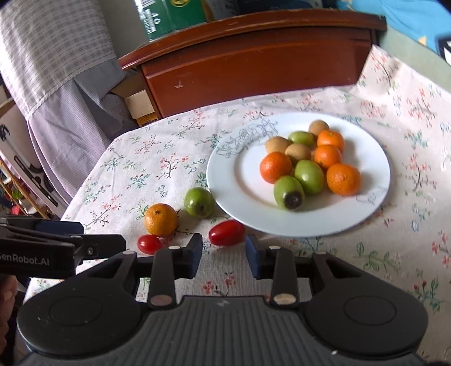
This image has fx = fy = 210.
Operator: Splitting the picture with one vertical line so the orange @ 343,178 and the oblong red tomato @ 227,233 land on different sides, which side gets the orange @ 343,178: left or right?
Robot: right
Operator: Starting from the middle of the photo, should the arm slide right or left to touch the orange @ 343,178?
Robot: right
